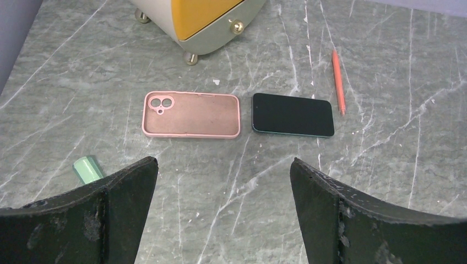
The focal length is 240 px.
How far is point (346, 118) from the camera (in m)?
0.431
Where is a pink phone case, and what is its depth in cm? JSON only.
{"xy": [182, 114], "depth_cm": 38.5}
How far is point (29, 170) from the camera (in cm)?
32.7
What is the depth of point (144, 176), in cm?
12.7
